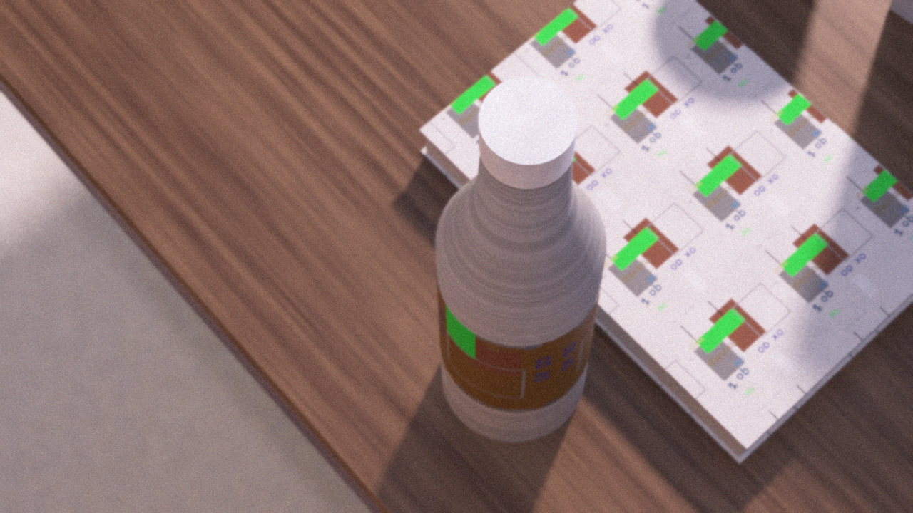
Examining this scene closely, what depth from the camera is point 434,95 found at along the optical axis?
80.9 cm

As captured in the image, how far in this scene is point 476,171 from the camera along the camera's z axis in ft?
2.527

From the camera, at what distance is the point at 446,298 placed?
640 mm

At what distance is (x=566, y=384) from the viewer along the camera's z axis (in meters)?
0.699

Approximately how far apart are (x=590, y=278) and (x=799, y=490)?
174mm

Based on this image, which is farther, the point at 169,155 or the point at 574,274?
the point at 169,155

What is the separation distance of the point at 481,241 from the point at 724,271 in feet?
0.610

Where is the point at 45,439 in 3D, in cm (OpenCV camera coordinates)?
(-32.6, 14.5, 142.8)

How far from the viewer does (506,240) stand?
0.589 meters

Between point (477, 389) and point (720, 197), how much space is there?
0.480ft

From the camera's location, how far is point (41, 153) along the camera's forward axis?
1527 millimetres

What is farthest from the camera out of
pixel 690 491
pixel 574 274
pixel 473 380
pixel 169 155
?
pixel 169 155

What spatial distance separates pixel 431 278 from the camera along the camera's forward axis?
774mm

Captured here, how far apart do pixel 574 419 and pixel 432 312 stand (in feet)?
0.250

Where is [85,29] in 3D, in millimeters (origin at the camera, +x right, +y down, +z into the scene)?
(-170, -104, 824)

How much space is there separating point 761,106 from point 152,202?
0.881 ft

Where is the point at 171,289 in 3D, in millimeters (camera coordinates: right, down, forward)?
(-233, 27, 1477)

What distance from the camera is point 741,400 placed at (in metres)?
0.729

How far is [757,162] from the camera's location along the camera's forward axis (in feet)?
2.528

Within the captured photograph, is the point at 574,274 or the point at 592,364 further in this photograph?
the point at 592,364

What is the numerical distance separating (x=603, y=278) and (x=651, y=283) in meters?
0.020

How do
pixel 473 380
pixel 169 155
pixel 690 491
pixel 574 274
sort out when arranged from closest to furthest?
pixel 574 274, pixel 473 380, pixel 690 491, pixel 169 155

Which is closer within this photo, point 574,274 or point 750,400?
point 574,274
